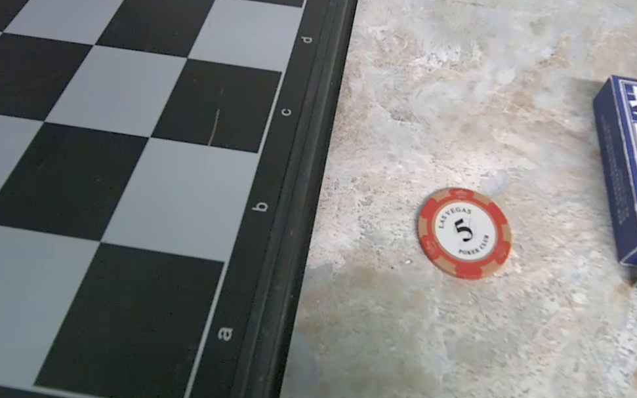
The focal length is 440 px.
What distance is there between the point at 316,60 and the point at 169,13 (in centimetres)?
7.1

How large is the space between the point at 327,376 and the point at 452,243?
7.0 centimetres

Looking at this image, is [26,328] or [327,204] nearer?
[26,328]

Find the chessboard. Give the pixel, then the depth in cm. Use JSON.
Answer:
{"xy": [39, 83], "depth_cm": 18.0}

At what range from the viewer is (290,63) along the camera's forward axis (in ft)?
0.601

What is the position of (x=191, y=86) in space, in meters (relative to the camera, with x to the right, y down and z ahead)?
(-0.050, -0.042, 0.178)

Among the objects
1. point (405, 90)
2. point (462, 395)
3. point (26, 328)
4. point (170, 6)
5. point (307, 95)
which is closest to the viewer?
point (26, 328)

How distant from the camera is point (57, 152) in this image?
0.535 ft

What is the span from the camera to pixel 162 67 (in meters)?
0.183

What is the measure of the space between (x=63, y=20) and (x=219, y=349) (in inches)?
6.12

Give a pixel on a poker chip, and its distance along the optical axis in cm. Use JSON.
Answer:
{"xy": [465, 233], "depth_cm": 18.4}

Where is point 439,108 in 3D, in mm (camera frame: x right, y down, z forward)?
(62, -43, 218)

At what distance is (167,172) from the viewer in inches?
6.23

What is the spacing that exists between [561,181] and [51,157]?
20.8 centimetres

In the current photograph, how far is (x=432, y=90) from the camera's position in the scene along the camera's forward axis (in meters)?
0.224

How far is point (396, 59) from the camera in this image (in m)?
0.236

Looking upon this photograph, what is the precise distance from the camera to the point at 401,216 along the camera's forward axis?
188 mm

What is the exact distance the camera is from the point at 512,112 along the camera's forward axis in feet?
0.709

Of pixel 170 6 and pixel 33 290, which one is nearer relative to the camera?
pixel 33 290
